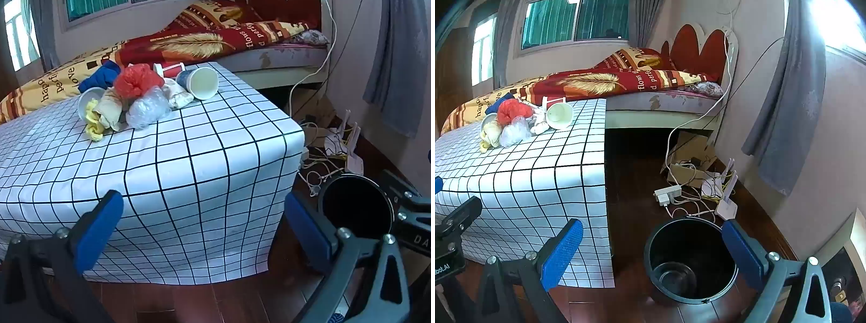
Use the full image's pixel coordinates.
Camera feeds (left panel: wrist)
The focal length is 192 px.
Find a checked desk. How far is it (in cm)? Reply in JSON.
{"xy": [176, 173], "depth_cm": 24.2}
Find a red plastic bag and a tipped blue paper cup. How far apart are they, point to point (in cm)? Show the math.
Red plastic bag: at (135, 82), depth: about 30.2 cm
Tipped blue paper cup: at (199, 83), depth: about 38.3 cm
Gap in the image plane: about 10.9 cm
Depth gap = 38.3 - 30.2 = 8.1 cm
Straight-line distance = sqrt(gap in the image plane^2 + depth gap^2) = sqrt(10.9^2 + 8.1^2) = 13.6 cm
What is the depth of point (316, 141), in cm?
84.1
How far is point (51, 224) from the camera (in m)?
0.219
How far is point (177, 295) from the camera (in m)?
0.418
